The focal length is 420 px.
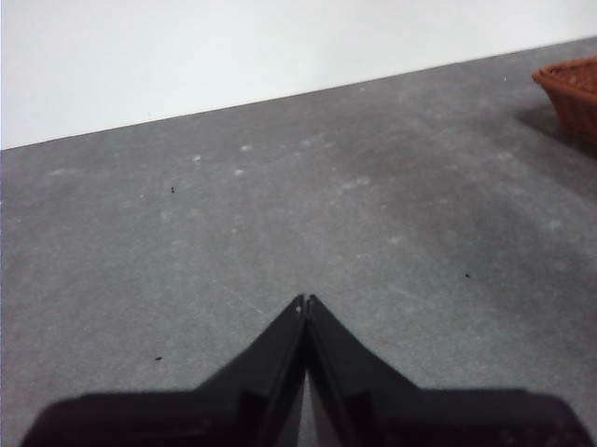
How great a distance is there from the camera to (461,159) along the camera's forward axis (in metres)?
0.46

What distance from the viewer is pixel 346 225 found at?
1.256ft

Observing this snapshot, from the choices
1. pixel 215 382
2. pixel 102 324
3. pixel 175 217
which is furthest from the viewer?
pixel 175 217

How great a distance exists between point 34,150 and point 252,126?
34.9 cm

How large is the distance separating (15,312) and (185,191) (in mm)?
204

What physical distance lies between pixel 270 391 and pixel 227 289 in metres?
0.26

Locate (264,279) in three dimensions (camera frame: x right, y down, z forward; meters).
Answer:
(-0.033, 0.044, 0.334)

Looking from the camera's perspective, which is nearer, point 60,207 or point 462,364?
point 462,364

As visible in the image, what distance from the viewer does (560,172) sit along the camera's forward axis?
41.3cm

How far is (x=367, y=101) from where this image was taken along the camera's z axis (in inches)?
26.35

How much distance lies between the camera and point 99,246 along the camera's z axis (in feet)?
1.33

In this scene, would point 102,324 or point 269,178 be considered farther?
point 269,178

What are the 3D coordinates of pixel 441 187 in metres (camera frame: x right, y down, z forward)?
(0.134, -0.036, 0.418)

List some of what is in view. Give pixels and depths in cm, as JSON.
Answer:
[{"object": "dark grey mottled tabletop", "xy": [281, 214], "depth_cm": 41.3}]

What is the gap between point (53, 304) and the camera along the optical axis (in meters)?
0.34

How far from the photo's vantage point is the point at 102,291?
348mm

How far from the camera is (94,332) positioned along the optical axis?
1.011 feet

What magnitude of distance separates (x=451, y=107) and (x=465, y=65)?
214 mm
